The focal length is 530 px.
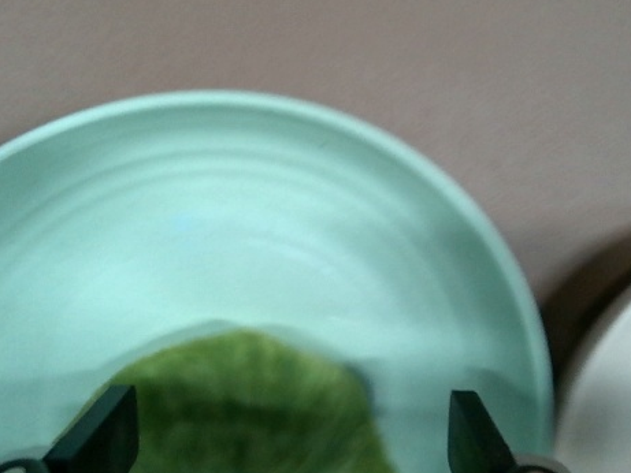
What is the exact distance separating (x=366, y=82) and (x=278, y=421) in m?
0.110

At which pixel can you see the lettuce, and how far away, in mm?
[242, 434], 165 mm

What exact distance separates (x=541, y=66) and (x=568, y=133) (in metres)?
0.027

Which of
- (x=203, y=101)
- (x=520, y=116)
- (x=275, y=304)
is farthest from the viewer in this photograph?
(x=520, y=116)

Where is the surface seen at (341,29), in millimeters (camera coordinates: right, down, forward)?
(8, -66, 165)

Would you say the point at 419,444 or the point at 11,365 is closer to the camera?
the point at 11,365

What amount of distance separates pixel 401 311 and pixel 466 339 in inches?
0.96

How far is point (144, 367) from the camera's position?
0.512ft

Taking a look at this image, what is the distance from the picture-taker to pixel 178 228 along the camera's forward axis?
15.3cm

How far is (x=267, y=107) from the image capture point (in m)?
0.148

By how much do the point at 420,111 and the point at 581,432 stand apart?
13.2 centimetres

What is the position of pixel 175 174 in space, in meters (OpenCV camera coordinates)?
(-0.039, -0.018, 0.150)

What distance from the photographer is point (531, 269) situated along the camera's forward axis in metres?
0.194

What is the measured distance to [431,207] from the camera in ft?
0.554

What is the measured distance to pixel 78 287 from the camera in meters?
0.146

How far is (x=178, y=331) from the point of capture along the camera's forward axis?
157mm

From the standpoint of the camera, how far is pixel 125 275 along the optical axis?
149mm

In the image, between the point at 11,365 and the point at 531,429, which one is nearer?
the point at 11,365
